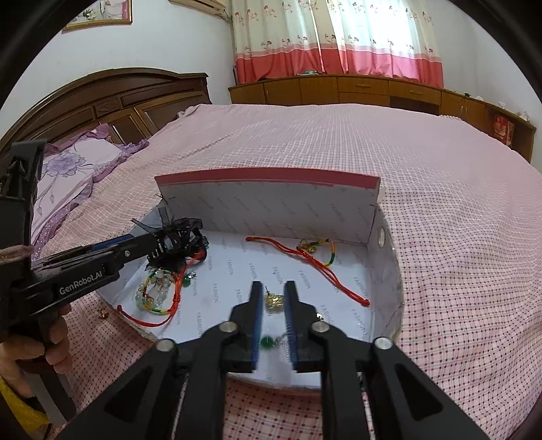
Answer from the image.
Estimate depth: the point at (252, 117). Measure in mm. Leave out the unit. Answer: 848
Compute the depth of the point at (116, 266) in camera coordinates. Measure in mm. Leave out the unit. Answer: 124
the point at (347, 146) vs the point at (397, 114), which is further away Answer: point at (397, 114)
